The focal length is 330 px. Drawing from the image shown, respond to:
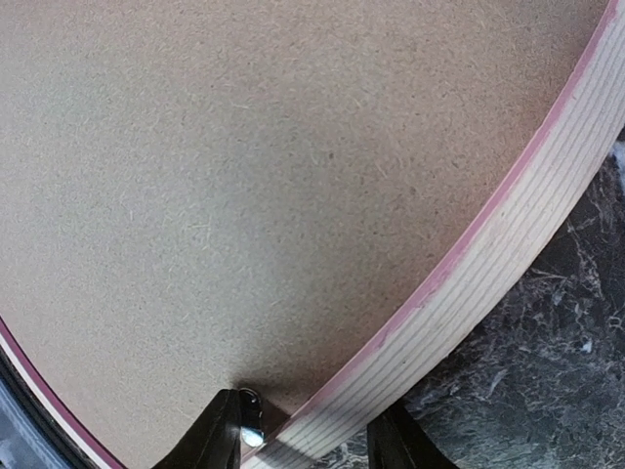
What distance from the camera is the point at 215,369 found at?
0.096m

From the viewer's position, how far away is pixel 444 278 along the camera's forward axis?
0.208 ft

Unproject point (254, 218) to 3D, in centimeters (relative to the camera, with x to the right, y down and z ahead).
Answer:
(-1.2, -0.4, 8.2)

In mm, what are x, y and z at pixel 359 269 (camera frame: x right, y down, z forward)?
(13, 8, 77)

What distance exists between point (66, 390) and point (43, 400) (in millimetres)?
34

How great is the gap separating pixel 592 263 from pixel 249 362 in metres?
0.103

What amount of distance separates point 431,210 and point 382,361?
0.035 meters

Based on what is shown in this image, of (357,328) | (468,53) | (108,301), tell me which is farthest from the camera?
(108,301)

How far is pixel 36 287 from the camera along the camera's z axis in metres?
0.121

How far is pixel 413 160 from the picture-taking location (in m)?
0.069

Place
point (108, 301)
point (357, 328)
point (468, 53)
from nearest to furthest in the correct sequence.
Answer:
point (468, 53) → point (357, 328) → point (108, 301)

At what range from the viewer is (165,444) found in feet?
0.377

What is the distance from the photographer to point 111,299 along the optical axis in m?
0.103

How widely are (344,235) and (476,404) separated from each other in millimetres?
69

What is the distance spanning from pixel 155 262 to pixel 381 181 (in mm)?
68

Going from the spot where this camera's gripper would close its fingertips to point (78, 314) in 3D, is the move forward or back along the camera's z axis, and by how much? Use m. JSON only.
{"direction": "forward", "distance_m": 0.019}

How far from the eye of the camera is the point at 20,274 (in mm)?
125

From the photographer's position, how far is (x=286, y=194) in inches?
3.10

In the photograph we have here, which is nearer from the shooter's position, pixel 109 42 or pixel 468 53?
pixel 468 53

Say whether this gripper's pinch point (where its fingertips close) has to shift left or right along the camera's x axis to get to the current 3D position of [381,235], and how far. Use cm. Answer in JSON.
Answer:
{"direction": "right", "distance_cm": 1.7}

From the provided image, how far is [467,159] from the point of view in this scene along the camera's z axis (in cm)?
6.6

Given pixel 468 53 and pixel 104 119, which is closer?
pixel 468 53

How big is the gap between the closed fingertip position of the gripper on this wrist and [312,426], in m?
0.013

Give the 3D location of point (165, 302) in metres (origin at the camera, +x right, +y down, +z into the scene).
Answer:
(-0.043, 0.021, 0.096)

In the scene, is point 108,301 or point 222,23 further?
point 108,301

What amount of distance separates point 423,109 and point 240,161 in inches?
1.76

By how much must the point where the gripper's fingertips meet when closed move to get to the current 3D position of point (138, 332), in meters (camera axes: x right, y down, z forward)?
(-0.058, -0.018, 0.009)
